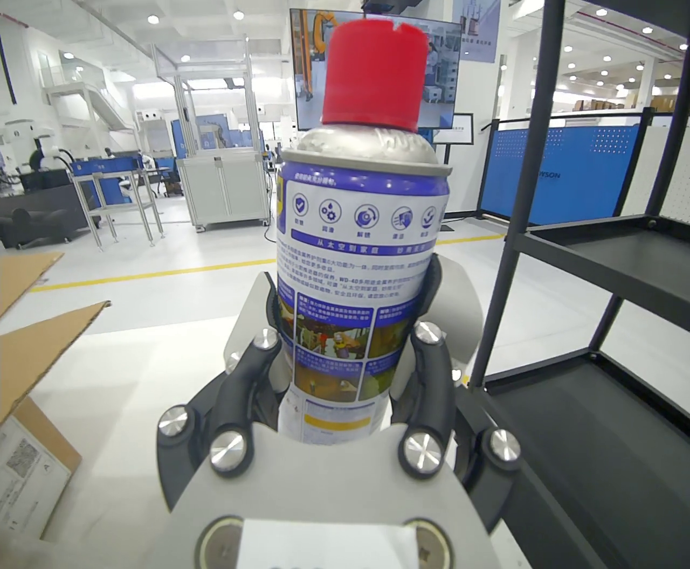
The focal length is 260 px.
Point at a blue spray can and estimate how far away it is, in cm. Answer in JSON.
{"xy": [358, 254], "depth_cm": 7.7}
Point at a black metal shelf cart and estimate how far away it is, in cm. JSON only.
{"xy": [609, 270], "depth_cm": 27.1}
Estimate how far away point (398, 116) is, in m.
0.075
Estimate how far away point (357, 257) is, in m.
0.077
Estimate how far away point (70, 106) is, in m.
3.659
